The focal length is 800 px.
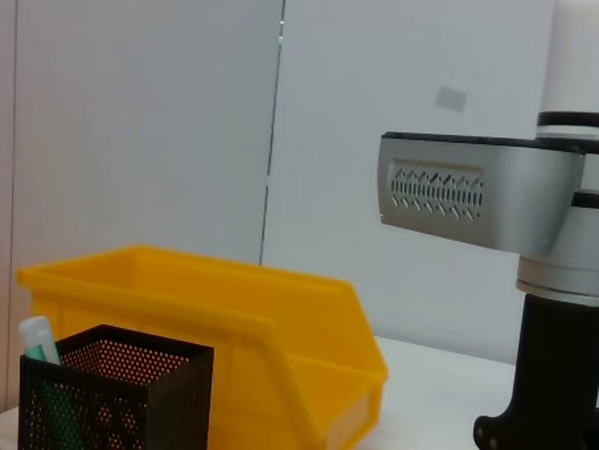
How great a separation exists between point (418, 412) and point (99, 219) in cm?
31.1

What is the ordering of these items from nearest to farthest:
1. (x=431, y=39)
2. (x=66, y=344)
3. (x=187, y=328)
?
(x=66, y=344) → (x=187, y=328) → (x=431, y=39)

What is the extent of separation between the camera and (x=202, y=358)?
40.6cm

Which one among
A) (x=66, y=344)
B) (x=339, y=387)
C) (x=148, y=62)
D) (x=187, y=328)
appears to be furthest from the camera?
(x=148, y=62)

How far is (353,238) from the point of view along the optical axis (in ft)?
2.989

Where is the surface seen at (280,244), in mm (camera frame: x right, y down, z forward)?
(-22, 22, 943)

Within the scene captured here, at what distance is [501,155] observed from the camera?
34.1cm

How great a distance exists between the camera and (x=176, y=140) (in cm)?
75.7

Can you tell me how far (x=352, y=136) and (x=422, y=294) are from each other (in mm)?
189

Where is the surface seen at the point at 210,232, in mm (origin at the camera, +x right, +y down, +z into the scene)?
(-93, 7, 840)

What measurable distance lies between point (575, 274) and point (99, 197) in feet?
1.390

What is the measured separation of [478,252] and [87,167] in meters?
0.427

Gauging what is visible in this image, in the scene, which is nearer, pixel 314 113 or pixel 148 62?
pixel 148 62

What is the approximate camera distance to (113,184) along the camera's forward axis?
0.676m

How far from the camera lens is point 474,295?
870 mm

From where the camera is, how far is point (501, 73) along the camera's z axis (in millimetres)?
840

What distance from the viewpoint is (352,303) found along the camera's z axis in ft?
1.858

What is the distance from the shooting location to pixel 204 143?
802 mm

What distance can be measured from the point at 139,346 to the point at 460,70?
1.762 ft

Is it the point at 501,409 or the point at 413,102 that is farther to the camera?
the point at 413,102

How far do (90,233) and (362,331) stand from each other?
24.5 centimetres

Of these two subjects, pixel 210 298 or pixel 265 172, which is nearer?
pixel 210 298

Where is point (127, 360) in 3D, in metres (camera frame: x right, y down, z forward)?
(-0.095, 0.075, 0.439)
